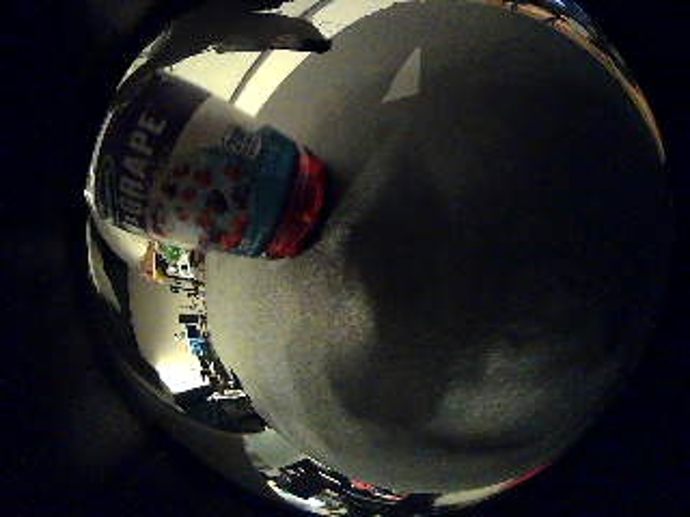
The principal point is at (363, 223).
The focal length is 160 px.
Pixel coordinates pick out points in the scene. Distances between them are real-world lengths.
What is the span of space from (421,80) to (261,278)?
6.42 inches

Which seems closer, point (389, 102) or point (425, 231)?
point (425, 231)

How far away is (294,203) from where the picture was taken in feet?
0.21

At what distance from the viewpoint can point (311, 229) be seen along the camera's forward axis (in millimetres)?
73

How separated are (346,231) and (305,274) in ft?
0.11

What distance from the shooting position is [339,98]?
0.11 metres

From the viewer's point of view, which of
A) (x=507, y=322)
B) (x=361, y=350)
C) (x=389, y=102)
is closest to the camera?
(x=507, y=322)

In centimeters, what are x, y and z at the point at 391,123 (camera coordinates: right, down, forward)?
(0.6, -4.5, 6.9)

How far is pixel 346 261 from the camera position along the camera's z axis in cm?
6.4

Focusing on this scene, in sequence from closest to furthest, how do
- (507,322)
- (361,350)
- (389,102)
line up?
(507,322)
(361,350)
(389,102)

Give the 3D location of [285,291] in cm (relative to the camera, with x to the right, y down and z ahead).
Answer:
(-5.3, 4.1, 8.2)

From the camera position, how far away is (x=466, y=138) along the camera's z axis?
0.161 feet

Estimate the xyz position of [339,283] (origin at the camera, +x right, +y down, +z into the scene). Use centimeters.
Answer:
(-1.5, 2.5, 6.3)

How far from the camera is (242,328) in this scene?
0.11 metres

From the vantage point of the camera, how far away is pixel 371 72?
0.311 feet

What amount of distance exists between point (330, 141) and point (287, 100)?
236mm

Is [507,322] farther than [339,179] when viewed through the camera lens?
No

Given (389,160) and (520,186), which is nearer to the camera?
(520,186)

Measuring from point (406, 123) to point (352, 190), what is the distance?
3.8 cm

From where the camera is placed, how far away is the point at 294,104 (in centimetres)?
17.8

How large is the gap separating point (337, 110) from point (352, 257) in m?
0.10

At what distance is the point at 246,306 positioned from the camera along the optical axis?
0.364ft

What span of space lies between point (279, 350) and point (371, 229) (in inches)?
3.88
